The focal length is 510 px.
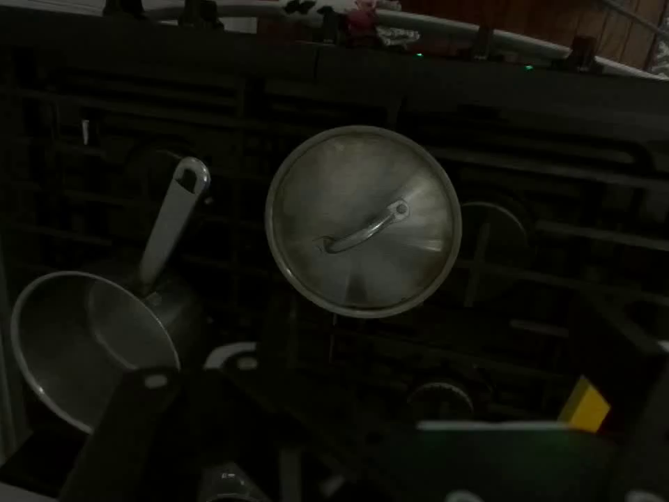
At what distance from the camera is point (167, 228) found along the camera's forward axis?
1.446 ft

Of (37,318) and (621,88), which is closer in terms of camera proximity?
(621,88)

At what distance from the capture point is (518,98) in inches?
17.30

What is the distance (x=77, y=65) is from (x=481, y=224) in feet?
1.48

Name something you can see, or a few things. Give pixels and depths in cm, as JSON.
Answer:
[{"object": "slanting strap handle", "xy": [367, 233], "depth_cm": 46.9}, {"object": "lid", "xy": [351, 199], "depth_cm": 49.7}]

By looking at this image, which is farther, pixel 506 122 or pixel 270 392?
pixel 506 122

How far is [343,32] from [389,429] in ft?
1.59

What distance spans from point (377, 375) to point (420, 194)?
23.2cm

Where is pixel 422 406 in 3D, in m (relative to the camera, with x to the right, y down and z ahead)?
(0.102, 0.179, 0.588)

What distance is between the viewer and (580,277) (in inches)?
19.29

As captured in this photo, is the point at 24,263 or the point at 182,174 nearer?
the point at 182,174

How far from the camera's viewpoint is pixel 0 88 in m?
0.56

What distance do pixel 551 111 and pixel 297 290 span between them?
292 mm

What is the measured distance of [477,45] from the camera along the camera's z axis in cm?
46.7

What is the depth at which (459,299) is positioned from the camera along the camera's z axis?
1.715ft

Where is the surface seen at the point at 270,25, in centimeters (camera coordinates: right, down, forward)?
(-7.2, -25.3, 57.5)

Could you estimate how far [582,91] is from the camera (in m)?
0.43

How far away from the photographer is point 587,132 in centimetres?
44.1
